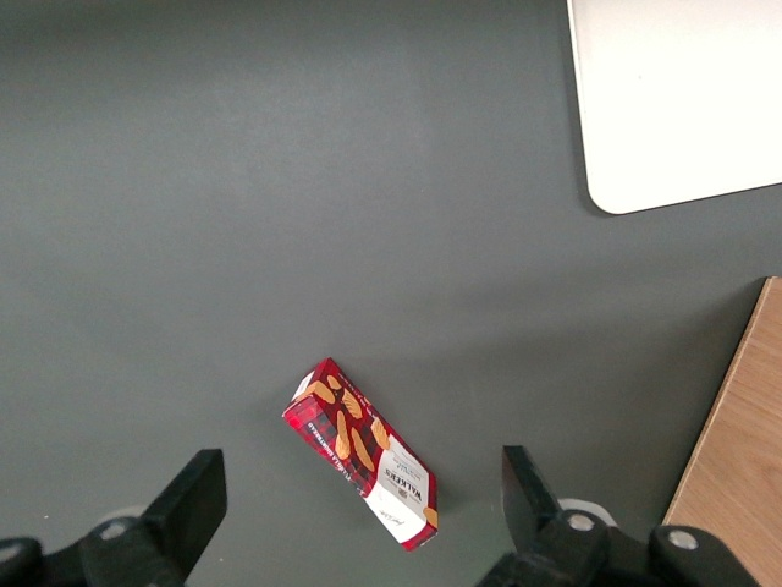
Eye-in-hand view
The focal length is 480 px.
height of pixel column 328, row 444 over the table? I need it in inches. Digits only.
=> 4.2
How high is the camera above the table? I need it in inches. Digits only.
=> 21.3
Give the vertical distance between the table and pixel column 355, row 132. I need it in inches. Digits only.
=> 0.0
